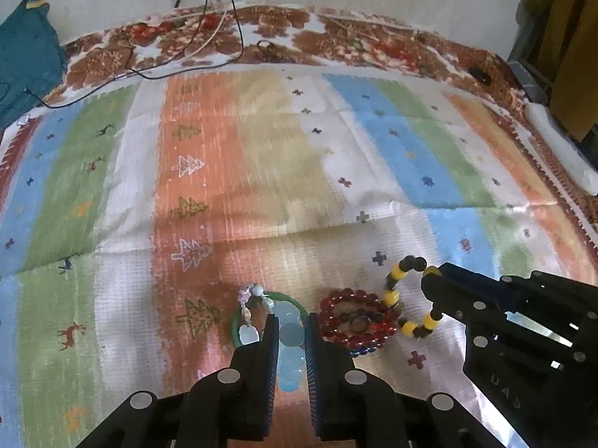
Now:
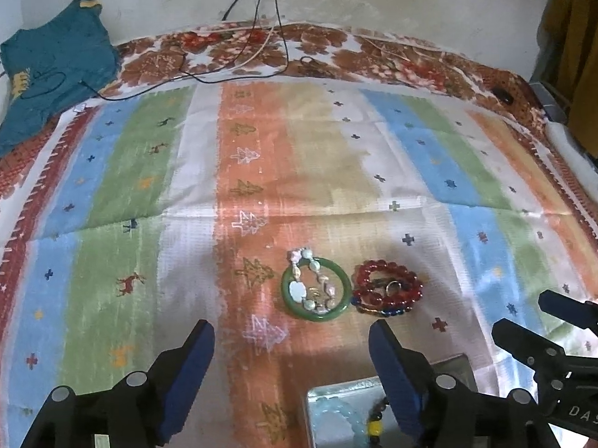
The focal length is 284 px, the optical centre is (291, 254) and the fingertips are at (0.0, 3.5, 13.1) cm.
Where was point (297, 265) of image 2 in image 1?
[246, 306]
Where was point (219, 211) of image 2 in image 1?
[156, 242]
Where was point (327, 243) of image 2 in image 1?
[282, 272]
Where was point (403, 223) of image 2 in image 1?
[373, 238]
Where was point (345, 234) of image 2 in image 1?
[304, 259]
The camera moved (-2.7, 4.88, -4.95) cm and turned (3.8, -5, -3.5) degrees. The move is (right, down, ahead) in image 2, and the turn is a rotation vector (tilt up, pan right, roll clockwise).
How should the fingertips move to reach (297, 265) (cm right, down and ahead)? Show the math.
Match in image 1: (246, 306)
Lens distortion: small
Without the rotation = (246, 306) rotated by (-3.8, 5, 3.5) degrees = (267, 323)
Shift in y = 323 - 265 = 58 px
Pixels from centre = 323 - 254 = 69 px
Depth = (focal length * move down - pixels from centre * move ahead) / shift = (284 * 4.88 - 69 * (-4.95)) / 58 = (1385.92 - (-341.55)) / 58 = 1727.47 / 58 = 29.8 cm
Right of the camera = (x - centre x) * depth / focal length = (297 - 291) * 29.8 / 284 = 0.6 cm
Down from the camera = (y - centre y) * depth / focal length = (265 - 254) * 29.8 / 284 = 1.2 cm
From the fingertips = (right, down, depth) - fingertips = (0.6, 1.2, 29.8) - (0.0, 3.5, 13.1) = (0.6, -2.3, 16.7) cm
Between the fingers? no
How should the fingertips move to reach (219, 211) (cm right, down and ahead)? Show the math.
Match in image 1: (156, 242)
Lens distortion: small
Without the rotation = (156, 242) rotated by (-3.8, 5, 3.5) degrees = (186, 254)
Shift in y = 254 - 211 = 43 px
Pixels from centre = 254 - 254 = 0 px
Depth = (focal length * move down - pixels from centre * move ahead) / shift = (284 * 4.88 - 0 * (-4.95)) / 43 = (1385.92 - 0) / 43 = 1385.92 / 43 = 32.2 cm
Right of the camera ~ -8.4 cm
Down from the camera ~ -5.0 cm
From the fingertips = (right, down, depth) - fingertips = (-8.4, -5.0, 32.2) - (0.0, 3.5, 13.1) = (-8.4, -8.5, 19.1) cm
Between the fingers? no
